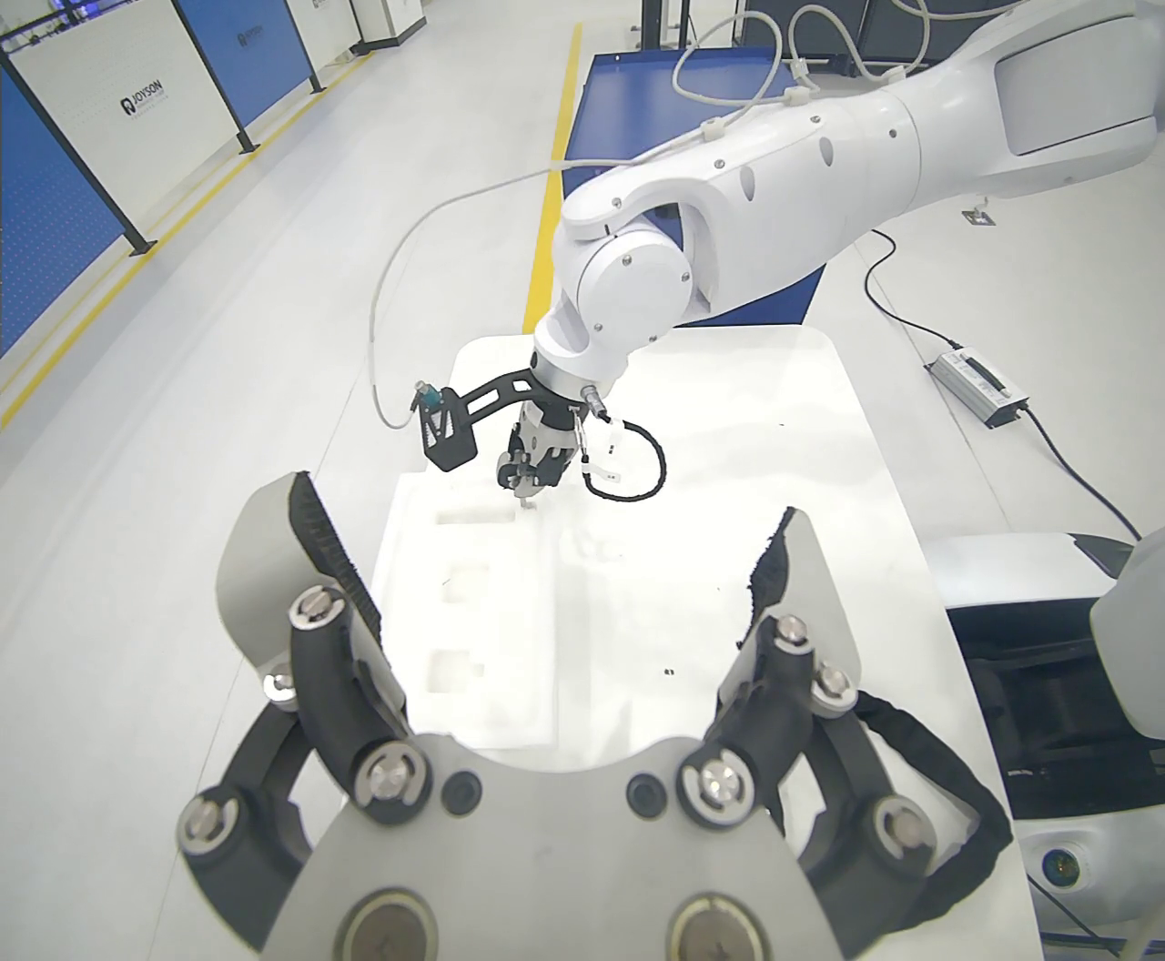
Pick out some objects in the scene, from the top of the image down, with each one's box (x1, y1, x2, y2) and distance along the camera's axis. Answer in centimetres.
1. blue partition panel: [178, 0, 310, 125], 313.7 cm
2. blue partition panel: [562, 47, 824, 326], 75.3 cm
3. silver power adapter: [927, 348, 1028, 429], 123.1 cm

